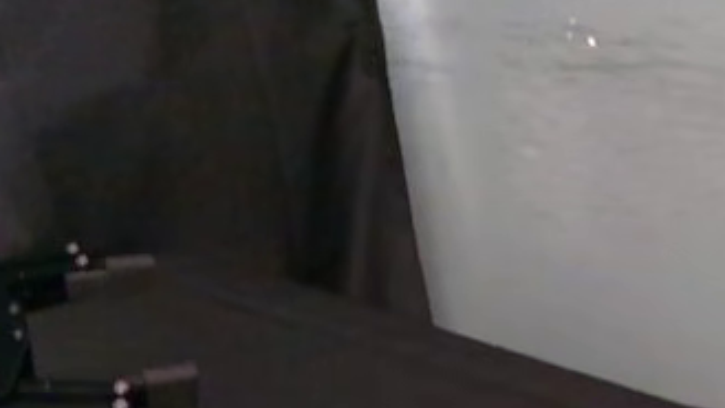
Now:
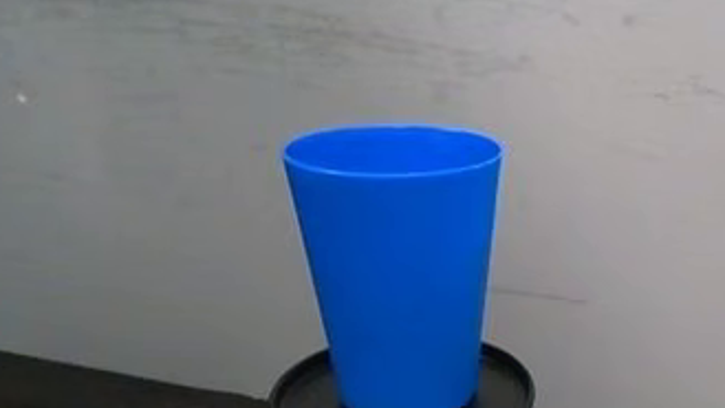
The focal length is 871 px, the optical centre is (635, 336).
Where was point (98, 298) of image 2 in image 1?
[560, 321]
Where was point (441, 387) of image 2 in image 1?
out of view
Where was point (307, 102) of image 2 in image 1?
out of view
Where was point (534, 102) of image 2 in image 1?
out of view
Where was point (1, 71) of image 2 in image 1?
[516, 129]
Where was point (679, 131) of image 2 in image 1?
out of view
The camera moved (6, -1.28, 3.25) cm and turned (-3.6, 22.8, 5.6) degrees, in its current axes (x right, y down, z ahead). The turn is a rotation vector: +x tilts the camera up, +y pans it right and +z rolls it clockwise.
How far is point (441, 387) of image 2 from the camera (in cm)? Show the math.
Match in image 1: out of view, so can't triangulate
Estimated depth ≈ 26.2 cm
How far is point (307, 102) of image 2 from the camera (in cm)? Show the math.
Match in image 1: out of view, so can't triangulate
Estimated depth ≈ 70.3 cm
